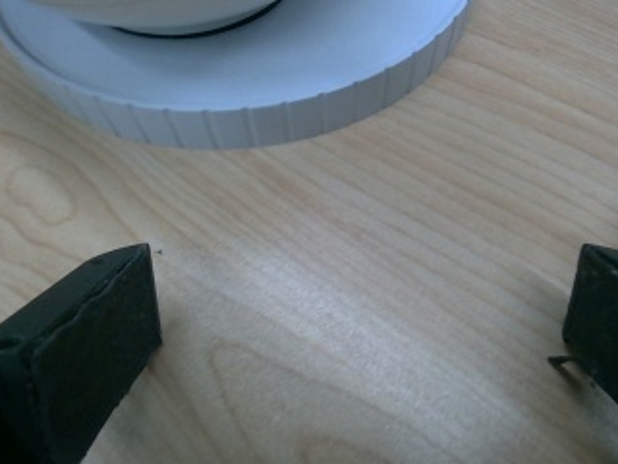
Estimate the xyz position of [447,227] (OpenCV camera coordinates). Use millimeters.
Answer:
(35, -1, 106)

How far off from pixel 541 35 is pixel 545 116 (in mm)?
36

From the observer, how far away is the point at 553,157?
11.5 centimetres

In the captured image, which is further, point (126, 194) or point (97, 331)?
point (126, 194)

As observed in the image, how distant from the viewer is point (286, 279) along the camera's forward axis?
102mm

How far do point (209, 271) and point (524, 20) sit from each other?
134 millimetres

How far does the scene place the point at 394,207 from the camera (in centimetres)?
11.0

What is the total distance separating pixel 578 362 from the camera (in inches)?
3.42

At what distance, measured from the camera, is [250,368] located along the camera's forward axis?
0.093 meters

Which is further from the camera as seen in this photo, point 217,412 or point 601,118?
point 601,118

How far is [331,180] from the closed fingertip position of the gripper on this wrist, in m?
0.022

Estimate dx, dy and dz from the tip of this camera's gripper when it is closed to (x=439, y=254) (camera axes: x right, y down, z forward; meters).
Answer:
(0.020, -0.001, -0.009)

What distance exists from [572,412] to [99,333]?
0.093 metres

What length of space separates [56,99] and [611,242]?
0.157 metres

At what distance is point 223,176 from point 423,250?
57 millimetres

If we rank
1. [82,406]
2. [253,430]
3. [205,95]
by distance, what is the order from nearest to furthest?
1. [82,406]
2. [253,430]
3. [205,95]

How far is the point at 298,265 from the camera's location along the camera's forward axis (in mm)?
103

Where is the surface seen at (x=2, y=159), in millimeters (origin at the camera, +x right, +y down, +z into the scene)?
(-87, -21, 122)

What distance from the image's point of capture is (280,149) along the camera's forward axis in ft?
0.392

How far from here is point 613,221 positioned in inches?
4.14

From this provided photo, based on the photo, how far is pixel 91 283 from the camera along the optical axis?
68mm

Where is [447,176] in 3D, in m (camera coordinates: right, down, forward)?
(0.038, -0.015, 0.113)

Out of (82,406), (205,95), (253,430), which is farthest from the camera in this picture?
(205,95)

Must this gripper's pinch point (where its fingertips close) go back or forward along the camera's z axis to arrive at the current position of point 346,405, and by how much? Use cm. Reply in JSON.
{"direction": "back", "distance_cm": 2.4}

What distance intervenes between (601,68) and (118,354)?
0.512 ft

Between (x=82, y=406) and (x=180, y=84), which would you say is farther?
(x=180, y=84)

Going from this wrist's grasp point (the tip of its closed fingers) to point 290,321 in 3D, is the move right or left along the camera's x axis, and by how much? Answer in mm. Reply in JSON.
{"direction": "left", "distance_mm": 17}
